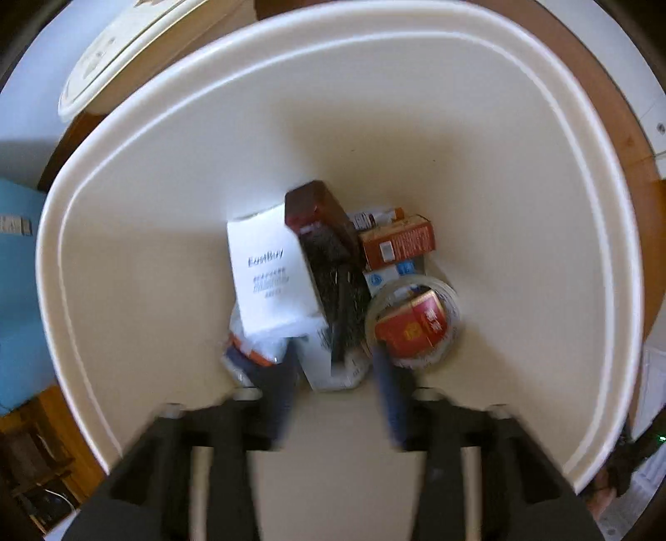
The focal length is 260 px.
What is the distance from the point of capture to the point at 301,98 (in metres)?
0.10

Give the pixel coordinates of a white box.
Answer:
[271,275]

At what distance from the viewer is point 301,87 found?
0.09 meters

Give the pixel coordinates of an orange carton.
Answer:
(398, 244)

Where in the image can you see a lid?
(125,50)

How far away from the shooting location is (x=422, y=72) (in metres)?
0.09

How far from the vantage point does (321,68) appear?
0.08 meters

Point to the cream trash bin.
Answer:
(541, 125)

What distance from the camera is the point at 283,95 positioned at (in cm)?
9.1

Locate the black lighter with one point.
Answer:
(344, 316)

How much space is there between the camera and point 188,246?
0.549 feet

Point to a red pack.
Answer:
[412, 325]

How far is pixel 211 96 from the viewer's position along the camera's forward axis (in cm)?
7.7
